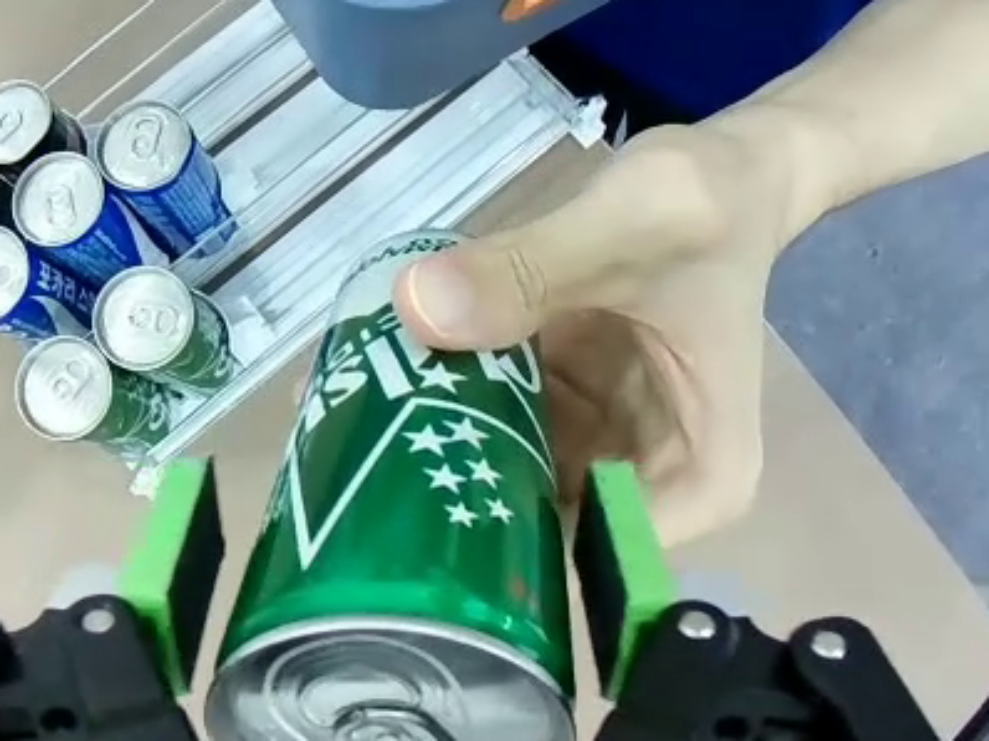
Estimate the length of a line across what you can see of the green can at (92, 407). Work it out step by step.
Real size: about 4.0 cm
Edge pixels: (84, 438), (105, 358)
Size in the image = sqrt((105 - 84)^2 + (438 - 358)^2) = 83 px
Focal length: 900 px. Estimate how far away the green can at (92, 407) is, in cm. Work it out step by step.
Distance from the camera = focal length * real size / size in the image = 900 * 4.0 / 83 = 43.4 cm
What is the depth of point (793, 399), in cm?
53.7
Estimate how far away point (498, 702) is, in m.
0.10
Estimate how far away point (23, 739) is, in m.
0.10
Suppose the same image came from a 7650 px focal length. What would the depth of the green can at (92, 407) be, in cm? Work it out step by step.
Distance from the camera = focal length * real size / size in the image = 7650 * 4.0 / 83 = 368.7 cm
